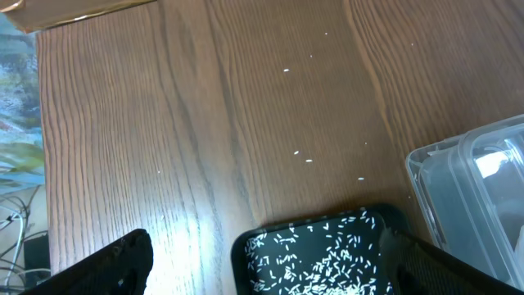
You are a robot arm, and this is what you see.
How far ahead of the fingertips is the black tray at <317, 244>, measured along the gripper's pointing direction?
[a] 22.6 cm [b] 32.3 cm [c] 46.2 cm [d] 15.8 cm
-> d
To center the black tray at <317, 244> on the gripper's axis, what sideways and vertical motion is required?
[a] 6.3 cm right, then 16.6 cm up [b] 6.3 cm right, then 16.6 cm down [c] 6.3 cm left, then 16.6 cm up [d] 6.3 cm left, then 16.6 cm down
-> b
